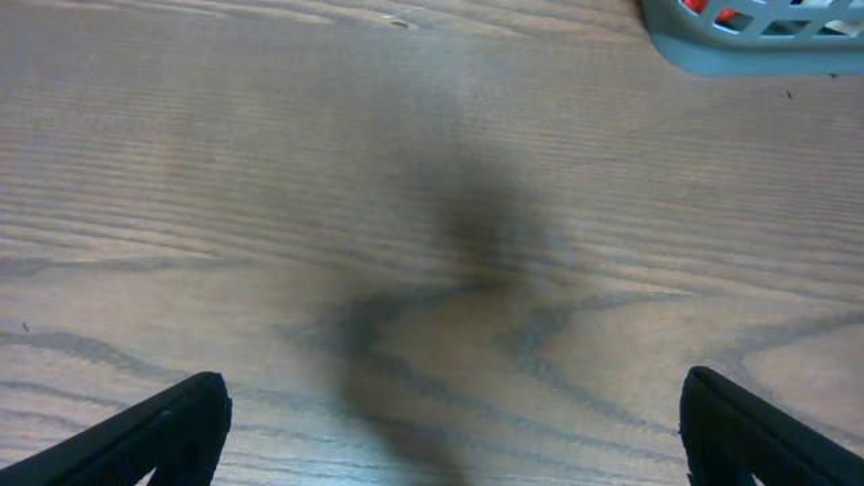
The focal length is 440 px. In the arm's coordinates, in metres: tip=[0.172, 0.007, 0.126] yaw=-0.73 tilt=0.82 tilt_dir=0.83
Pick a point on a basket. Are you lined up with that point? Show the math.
Basket: pixel (724, 38)
Spot straight below the gripper: (430, 405)
Offset right in the picture ≈ 0.182 m
Offset up in the picture ≈ 0.215 m
Picture right, in the arm's axes = (cos(yaw), sin(yaw)) = (cos(-0.73), sin(-0.73)) = (0.745, -0.667)
Picture up, in the arm's axes = (-sin(yaw), cos(yaw)) = (0.667, 0.745)
Move = offset right × picture right + offset up × picture up = 0.182 × (0.745, -0.667) + 0.215 × (0.667, 0.745) = (0.279, 0.039) m
Goal = tip + move = (0.172, 0.007) + (0.279, 0.039) = (0.451, 0.046) m
Length of the move = √(0.279² + 0.039²) = 0.282 m
Lined up (within 0.02 m)? 0.282 ≥ 0.02, so no
